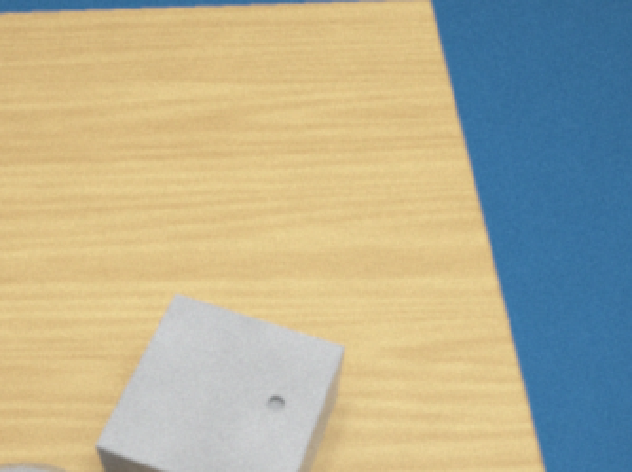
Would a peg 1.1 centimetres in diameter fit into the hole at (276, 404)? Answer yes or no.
no
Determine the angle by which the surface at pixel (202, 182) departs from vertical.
90°
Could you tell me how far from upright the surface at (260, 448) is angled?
90°
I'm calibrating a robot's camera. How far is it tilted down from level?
51°
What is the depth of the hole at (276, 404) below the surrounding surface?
0.3 centimetres
